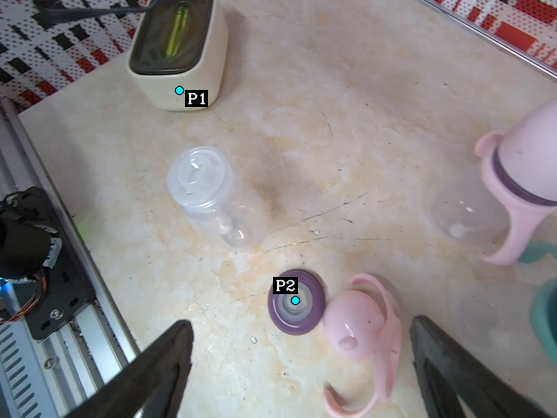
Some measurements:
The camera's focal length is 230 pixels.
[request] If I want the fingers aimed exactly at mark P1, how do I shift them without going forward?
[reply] 18.2 centimeters to the left, then 7.5 centimeters up
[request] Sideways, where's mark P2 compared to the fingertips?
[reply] 0.5 centimeters to the left
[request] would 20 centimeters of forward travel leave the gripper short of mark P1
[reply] yes
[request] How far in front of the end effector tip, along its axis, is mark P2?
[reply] 12.8 centimeters
